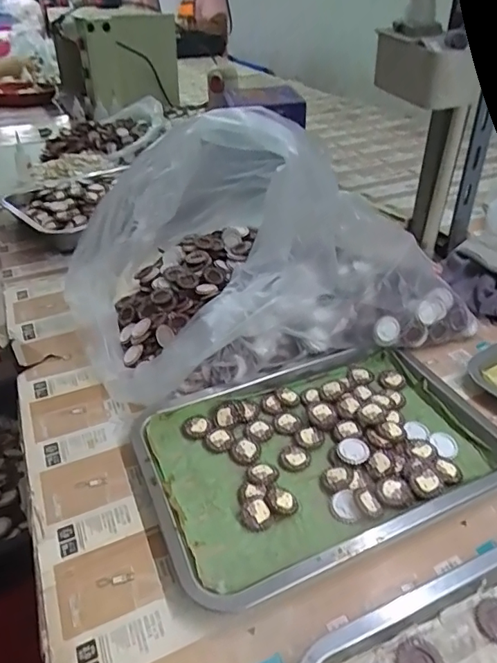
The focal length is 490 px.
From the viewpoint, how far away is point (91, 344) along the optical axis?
0.587m

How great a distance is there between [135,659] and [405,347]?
0.398m

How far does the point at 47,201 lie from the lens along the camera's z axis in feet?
2.778

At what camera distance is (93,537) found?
1.306 ft

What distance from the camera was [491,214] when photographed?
0.806 m

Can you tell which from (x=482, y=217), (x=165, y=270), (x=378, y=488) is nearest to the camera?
(x=378, y=488)

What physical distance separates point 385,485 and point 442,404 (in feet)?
0.428

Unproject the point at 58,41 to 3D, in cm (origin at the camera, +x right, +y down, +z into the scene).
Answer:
(-66.6, -101.6, 172.9)

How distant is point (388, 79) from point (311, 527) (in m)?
0.567

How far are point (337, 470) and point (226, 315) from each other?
0.170 meters

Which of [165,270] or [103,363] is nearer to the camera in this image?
[103,363]

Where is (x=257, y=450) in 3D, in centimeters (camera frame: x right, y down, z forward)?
(0.8, 11.0, 45.8)

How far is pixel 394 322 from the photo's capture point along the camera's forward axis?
21.24 inches

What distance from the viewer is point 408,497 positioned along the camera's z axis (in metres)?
0.410

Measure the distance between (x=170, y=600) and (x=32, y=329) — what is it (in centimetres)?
37.7

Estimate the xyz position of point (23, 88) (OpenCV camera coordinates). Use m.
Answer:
(-0.991, -1.073, 2.174)

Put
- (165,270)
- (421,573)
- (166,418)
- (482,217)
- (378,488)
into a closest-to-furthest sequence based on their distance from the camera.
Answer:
(421,573)
(378,488)
(166,418)
(165,270)
(482,217)

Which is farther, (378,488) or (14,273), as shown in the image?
(14,273)

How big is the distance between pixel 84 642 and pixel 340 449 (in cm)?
24.9

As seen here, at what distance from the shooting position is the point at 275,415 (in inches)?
19.47

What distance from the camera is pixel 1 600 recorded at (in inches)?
22.81

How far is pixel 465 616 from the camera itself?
0.340m

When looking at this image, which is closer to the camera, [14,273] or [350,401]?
[350,401]
